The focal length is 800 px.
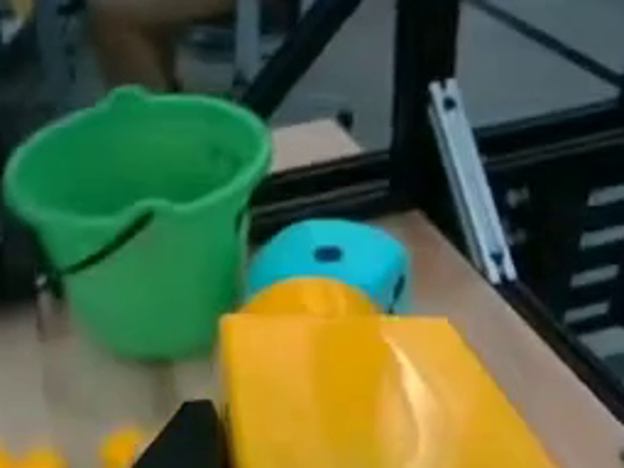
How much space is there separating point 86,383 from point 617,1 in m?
3.365

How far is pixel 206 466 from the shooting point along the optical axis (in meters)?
0.080

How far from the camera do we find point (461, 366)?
10.3cm

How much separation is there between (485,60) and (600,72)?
1.233 feet

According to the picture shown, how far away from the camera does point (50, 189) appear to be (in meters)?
0.509

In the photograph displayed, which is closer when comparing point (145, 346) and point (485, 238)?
point (145, 346)

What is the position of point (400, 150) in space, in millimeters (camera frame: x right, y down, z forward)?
(65, -64, 652)

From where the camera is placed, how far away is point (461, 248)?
631 millimetres

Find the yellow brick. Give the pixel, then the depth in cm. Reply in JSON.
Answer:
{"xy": [387, 430], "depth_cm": 8.7}

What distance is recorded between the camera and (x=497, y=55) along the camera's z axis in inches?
121.11

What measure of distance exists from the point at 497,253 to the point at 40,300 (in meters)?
0.338

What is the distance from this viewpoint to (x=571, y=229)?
73.5 cm

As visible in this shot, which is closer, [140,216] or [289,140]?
[140,216]

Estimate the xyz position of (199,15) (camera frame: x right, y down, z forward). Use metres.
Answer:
(-0.298, -0.563, 2.088)

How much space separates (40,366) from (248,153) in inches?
8.04

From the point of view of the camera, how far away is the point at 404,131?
25.30 inches

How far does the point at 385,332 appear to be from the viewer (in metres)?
0.110

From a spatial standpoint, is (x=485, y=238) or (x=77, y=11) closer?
(x=485, y=238)
